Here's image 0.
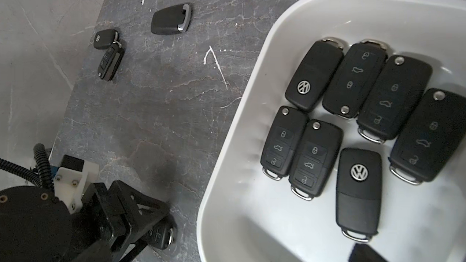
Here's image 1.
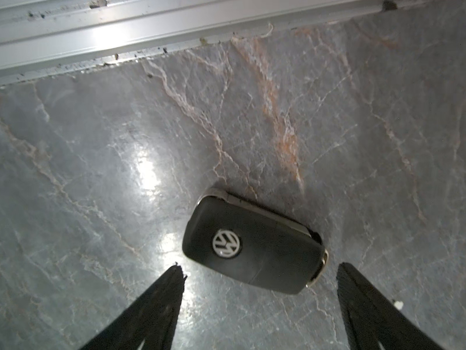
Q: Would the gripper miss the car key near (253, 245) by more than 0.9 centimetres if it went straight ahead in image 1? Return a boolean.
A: true
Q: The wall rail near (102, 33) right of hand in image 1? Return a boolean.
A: false
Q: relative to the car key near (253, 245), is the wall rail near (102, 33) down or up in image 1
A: up
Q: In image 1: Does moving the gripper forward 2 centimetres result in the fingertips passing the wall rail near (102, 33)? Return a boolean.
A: false
